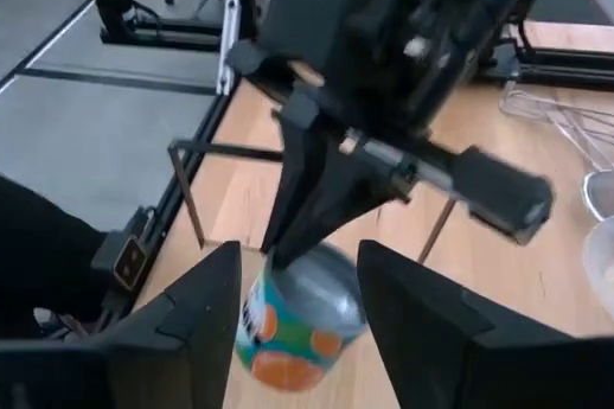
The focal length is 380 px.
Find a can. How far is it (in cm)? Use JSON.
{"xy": [302, 313], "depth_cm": 18.9}
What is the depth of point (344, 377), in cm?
29.7
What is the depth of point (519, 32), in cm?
63.0
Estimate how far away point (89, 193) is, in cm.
141.6
